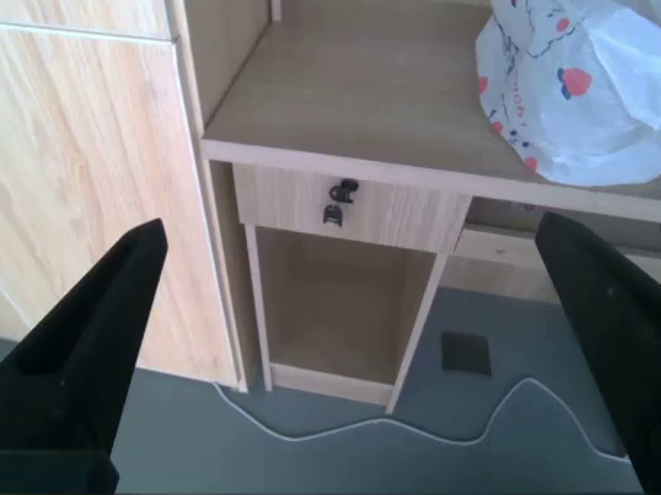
The range from the camera to the small black lock fitting at pixel [339, 202] is 22.0 inches.
The grey floor at pixel [423, 417] sits 39.9 inches from the camera.
Seen from the camera, of the spot at [442, 44] and the spot at [488, 68] the further one is the spot at [442, 44].
The grey floor at pixel [423, 417] and the spot at [488, 68] sit about 28.4 inches from each other.
In this image, the depth of the spot at [262, 437] is roughly 37.8 inches.
The estimated distance from the spot at [554, 60] to the small black lock fitting at pixel [339, 202] is 9.9 inches.
